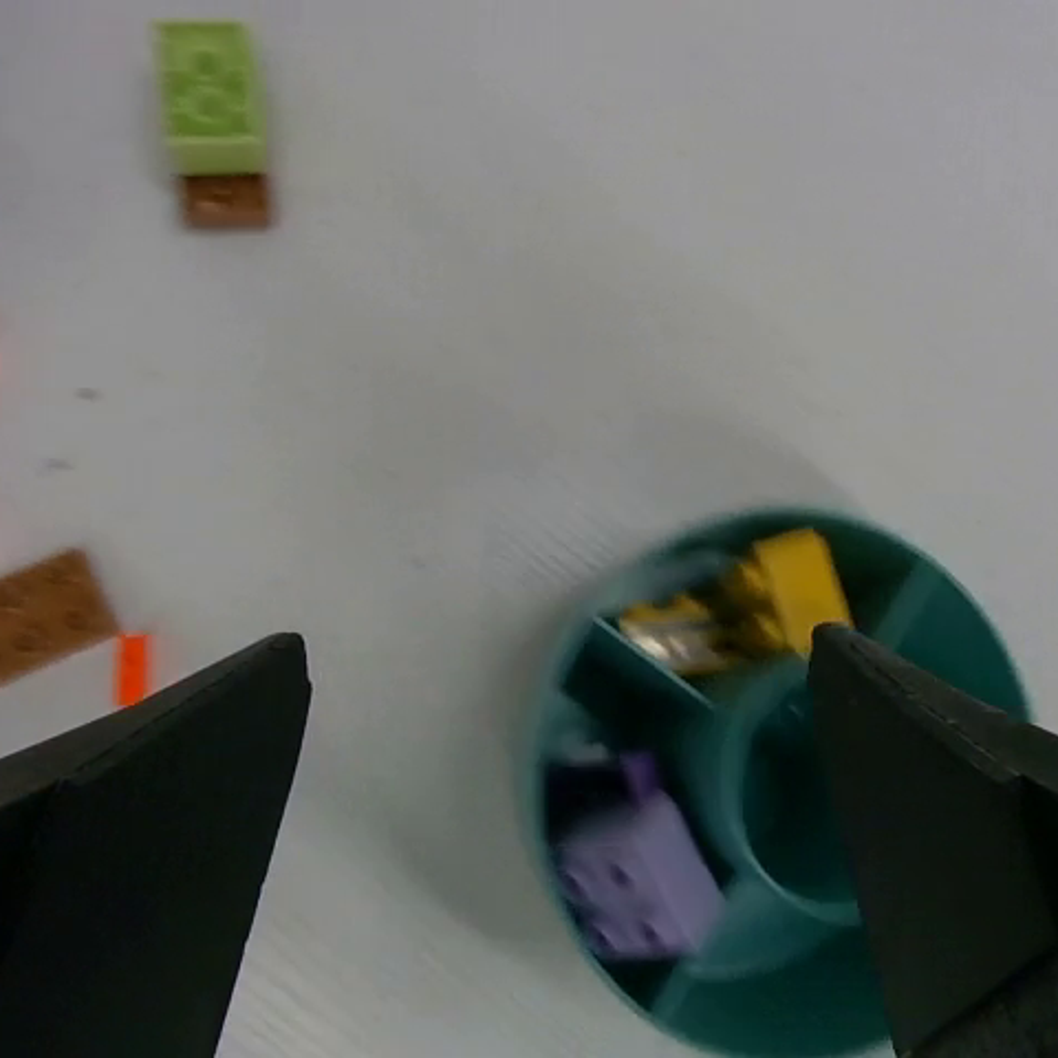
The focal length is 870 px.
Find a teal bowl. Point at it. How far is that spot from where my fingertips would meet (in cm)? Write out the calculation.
Where the fingertips would meet: pixel (558, 647), depth ~ 14.9 cm
Teal bowl: pixel (776, 986), depth ~ 25.7 cm
Ahead = object depth - fingertip depth = 25.7 - 14.9 = 10.8 cm
Right of the fingertips ~ 6.1 cm
Down from the fingertips ~ 11.5 cm
Distance = sqrt(ahead**2 + right**2 + down**2) = sqrt(10.8**2 + 6.1**2 + 11.5**2) = 16.9 cm
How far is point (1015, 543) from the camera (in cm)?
37.0
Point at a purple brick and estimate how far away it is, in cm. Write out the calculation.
Location: (635, 880)
Edges: (603, 816), (673, 956)
Apparent span = sqrt((673 - 603)**2 + (956 - 816)**2) = 157 px
True span ~ 3.6 cm
Depth = focal length * true span / apparent span = 870 * 3.6 / 157 = 19.9 cm
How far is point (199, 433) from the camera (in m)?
0.309
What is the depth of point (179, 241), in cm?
31.9
